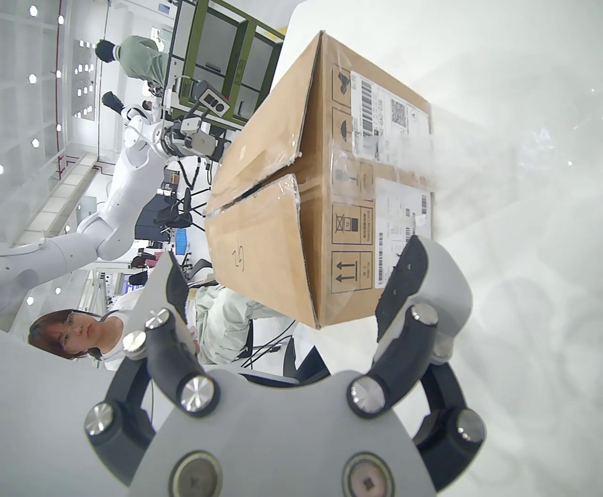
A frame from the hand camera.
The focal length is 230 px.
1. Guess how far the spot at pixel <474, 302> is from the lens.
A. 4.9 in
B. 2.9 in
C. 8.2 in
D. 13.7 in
C
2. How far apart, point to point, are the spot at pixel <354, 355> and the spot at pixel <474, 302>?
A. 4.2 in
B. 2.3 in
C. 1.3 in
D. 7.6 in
D
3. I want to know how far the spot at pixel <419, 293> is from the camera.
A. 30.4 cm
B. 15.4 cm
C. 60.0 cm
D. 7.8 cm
D
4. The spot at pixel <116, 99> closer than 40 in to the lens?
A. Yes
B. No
B
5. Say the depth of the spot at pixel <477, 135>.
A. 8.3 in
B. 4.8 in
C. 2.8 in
A
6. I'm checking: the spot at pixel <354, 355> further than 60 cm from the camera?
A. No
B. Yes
A
